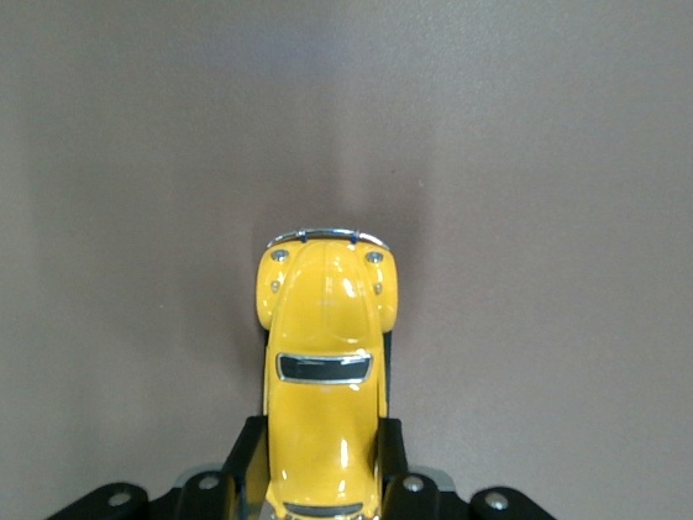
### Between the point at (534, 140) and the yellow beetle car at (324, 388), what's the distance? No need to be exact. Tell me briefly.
11 centimetres or so.

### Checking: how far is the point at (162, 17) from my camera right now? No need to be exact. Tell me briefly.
It's roughly 16 centimetres from the lens.

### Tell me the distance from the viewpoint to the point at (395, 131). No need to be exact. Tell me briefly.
I'd say 17 centimetres.

